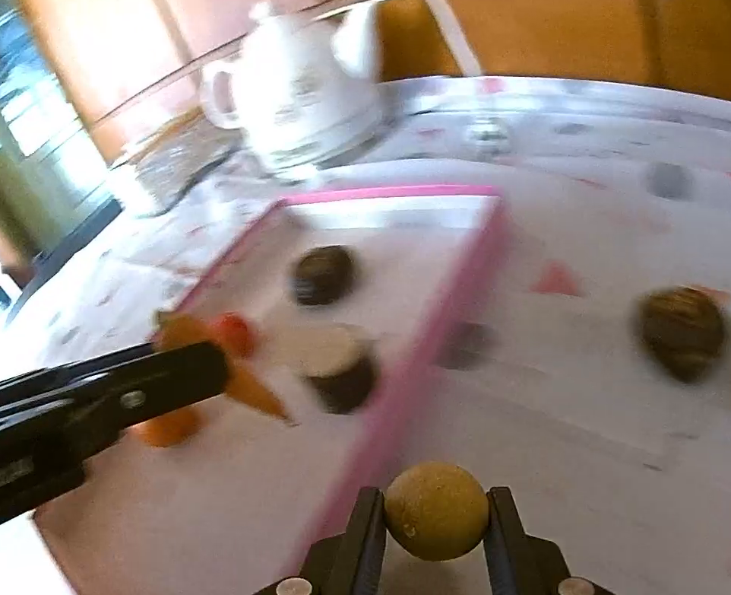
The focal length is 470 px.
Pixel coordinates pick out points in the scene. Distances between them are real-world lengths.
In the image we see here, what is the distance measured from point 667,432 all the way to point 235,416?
21.0 cm

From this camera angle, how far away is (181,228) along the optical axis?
0.526 meters

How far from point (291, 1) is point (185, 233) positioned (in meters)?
0.343

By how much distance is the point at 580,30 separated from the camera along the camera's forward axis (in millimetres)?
362

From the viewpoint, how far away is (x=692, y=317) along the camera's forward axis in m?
0.163

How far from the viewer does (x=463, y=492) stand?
0.327 ft

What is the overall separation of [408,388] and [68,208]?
13.770 feet

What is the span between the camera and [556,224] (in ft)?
0.869

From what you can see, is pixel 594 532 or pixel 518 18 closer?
pixel 594 532

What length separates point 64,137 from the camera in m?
3.260

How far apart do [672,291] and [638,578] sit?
125 mm

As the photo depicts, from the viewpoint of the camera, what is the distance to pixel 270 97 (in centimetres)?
42.5

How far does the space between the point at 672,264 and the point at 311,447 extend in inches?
8.36

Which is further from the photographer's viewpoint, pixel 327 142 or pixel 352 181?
pixel 327 142

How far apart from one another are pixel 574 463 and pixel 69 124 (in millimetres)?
4416

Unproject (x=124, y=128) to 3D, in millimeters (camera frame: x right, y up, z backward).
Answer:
(-666, 483, -1107)

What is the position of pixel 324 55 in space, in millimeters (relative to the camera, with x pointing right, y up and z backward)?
(-47, 236, -411)

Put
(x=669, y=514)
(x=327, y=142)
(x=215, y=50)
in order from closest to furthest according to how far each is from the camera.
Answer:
(x=669, y=514) < (x=327, y=142) < (x=215, y=50)

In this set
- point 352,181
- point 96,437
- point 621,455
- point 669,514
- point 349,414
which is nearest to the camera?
point 96,437

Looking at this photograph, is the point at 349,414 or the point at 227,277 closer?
the point at 349,414

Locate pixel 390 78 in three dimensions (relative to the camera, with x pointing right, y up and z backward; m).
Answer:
(0.023, 0.276, -0.542)

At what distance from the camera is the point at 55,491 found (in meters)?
0.080

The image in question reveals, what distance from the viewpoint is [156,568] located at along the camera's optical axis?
18.3 cm
